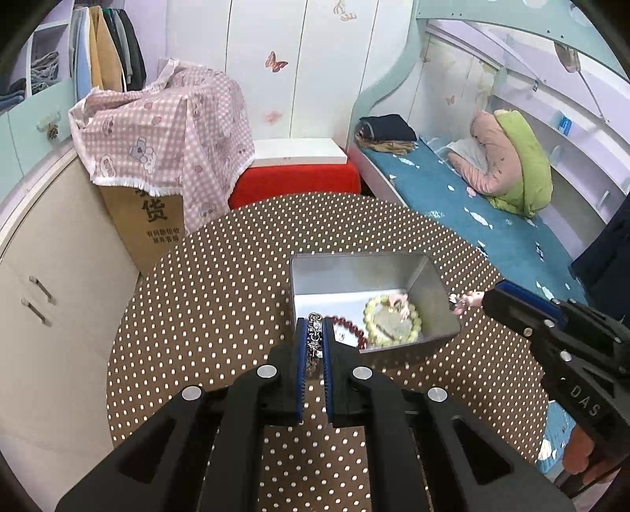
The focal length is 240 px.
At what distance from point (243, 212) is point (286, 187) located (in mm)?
952

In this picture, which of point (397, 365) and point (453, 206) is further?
point (453, 206)

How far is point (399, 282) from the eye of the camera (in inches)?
10.66

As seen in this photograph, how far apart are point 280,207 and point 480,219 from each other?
106.9cm

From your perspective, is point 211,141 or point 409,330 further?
point 211,141

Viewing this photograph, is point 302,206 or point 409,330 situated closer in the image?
point 409,330

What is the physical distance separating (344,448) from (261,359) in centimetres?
11.7

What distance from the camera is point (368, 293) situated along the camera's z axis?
0.904 ft

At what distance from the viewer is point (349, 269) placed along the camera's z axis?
0.781ft

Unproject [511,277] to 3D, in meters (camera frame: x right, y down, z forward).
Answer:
(0.787, 0.056, 0.749)

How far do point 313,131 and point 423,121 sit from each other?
0.831 meters

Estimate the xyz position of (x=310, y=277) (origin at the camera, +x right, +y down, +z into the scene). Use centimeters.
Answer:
(-0.6, 1.3, 24.0)

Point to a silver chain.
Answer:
(314, 335)

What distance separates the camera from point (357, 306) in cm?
26.8

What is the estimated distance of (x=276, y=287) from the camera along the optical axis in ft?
0.914

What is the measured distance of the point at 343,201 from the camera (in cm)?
40.4

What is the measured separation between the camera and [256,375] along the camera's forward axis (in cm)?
7.8

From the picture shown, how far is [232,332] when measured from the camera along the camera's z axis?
0.773 feet
